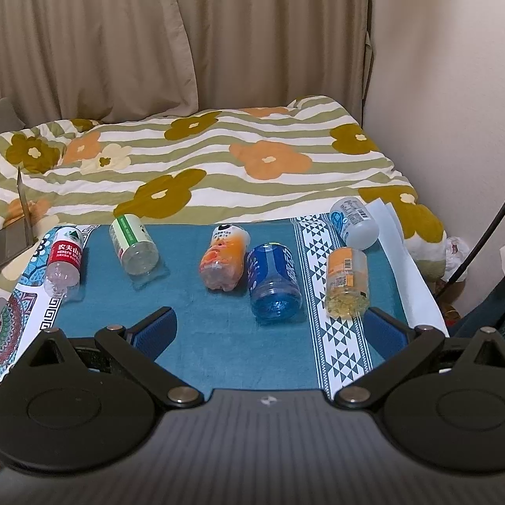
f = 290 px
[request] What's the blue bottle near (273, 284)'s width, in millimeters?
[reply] Around 60 millimeters across.
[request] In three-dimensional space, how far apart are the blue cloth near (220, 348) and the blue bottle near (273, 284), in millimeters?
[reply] About 106 millimeters apart.
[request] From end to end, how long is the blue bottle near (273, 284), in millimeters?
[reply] Around 103 millimeters long.
